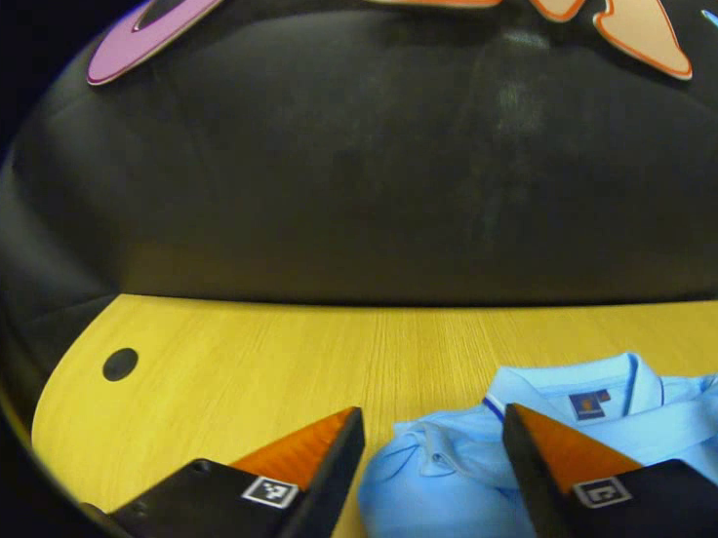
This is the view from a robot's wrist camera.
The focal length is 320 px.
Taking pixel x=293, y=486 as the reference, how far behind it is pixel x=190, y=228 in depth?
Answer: Approximately 196 millimeters
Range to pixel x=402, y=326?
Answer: Approximately 274 millimeters
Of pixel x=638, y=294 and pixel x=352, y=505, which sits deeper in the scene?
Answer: Pixel x=638, y=294
